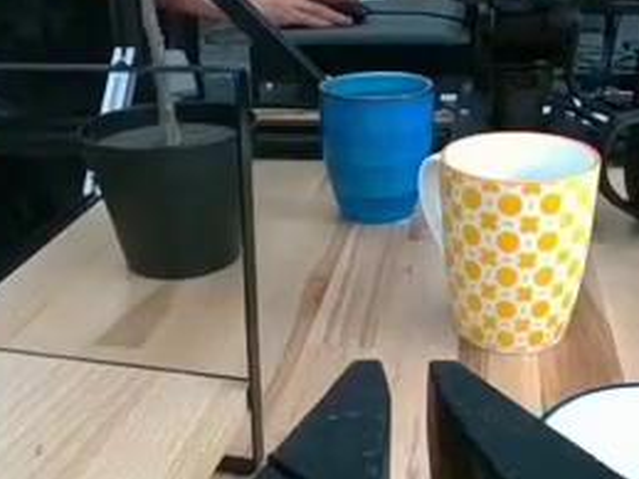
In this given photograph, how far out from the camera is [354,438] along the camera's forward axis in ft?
0.262

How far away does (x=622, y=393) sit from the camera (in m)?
0.227

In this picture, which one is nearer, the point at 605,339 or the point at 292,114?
the point at 605,339

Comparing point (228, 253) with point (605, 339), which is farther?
point (228, 253)

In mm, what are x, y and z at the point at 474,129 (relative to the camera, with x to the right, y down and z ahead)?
(146, -102, 751)

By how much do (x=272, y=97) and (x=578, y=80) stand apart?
32.0 cm

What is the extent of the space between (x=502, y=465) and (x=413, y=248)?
0.508 m

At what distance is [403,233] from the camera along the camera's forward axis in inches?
23.75

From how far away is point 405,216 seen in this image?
630 millimetres

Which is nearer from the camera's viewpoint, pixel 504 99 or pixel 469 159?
pixel 469 159

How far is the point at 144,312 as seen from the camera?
507mm

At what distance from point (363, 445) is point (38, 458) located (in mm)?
270

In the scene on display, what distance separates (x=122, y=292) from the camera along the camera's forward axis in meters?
0.534

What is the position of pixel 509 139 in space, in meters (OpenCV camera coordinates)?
(0.110, -0.057, 0.462)

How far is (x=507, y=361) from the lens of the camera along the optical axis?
0.440 metres

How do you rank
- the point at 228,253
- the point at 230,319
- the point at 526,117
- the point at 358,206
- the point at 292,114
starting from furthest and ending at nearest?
the point at 292,114
the point at 526,117
the point at 358,206
the point at 228,253
the point at 230,319

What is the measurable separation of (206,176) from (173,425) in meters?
0.218

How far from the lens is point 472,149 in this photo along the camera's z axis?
1.493 ft

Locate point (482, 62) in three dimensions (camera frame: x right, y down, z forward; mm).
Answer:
(147, -158, 721)

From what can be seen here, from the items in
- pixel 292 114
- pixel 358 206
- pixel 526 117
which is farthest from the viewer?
pixel 292 114

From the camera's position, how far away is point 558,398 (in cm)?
40.6

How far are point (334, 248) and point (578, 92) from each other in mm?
305

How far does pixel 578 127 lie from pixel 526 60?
7.6cm
